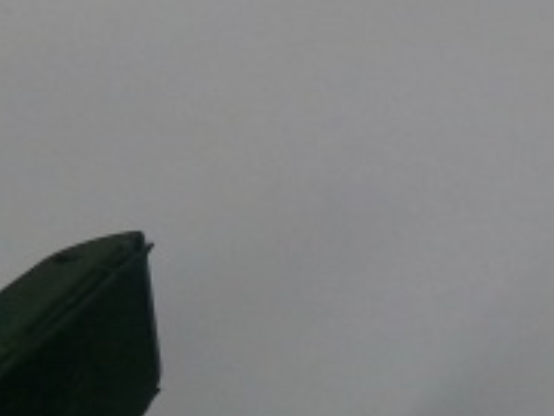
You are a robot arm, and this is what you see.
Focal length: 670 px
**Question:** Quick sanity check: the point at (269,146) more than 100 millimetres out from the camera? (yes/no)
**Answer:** Yes.

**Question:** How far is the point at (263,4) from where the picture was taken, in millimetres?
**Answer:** 300 millimetres.

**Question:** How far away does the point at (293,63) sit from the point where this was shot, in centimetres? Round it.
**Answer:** 27 centimetres.

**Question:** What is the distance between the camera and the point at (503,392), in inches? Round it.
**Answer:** 6 inches.

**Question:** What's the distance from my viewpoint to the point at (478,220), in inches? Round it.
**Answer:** 8 inches.

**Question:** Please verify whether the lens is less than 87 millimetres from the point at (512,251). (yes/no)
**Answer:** No.

